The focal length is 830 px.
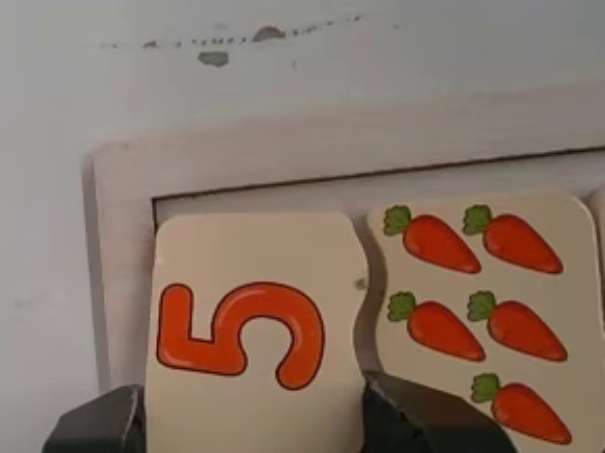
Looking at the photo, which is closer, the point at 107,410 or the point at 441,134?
the point at 107,410

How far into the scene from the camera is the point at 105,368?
0.370ft

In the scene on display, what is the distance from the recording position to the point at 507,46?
11.7 cm

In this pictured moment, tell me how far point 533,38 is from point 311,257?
4.1 centimetres

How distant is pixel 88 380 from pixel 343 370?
36 millimetres

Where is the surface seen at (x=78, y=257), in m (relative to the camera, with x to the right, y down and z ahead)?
(-0.032, 0.004, 0.115)

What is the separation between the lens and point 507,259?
11.1 centimetres

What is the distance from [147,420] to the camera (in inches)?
4.03

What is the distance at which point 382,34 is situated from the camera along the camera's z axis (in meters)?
0.118

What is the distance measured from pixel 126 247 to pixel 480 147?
5.0cm

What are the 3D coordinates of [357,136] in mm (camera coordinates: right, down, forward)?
(7, -12, 115)

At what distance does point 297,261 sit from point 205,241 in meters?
0.013

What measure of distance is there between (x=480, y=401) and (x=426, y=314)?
1.3 cm

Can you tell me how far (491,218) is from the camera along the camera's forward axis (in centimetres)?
11.2

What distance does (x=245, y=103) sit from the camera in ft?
0.385

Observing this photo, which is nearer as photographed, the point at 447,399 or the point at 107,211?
the point at 447,399

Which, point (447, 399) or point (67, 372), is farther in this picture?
point (67, 372)

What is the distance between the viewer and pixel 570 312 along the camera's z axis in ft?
0.362

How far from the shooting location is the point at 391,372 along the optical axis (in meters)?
0.110

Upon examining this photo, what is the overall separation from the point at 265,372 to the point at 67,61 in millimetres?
54

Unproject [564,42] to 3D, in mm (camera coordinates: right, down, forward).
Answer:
(34, -24, 117)
